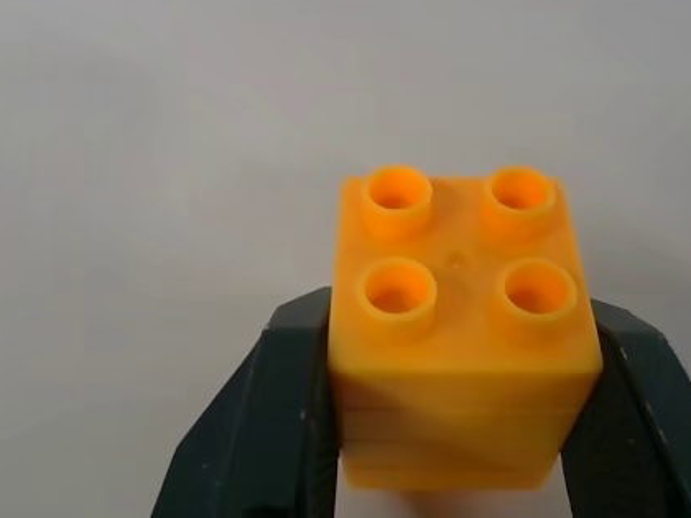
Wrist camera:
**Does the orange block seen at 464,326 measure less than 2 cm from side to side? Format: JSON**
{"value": false}

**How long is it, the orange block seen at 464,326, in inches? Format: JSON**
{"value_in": 1.7}

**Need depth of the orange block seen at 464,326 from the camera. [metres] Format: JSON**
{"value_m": 0.076}

